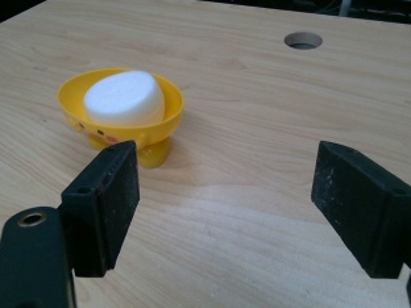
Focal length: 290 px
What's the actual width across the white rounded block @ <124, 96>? 6.5 cm
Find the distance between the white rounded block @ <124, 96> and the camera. 23.0 cm
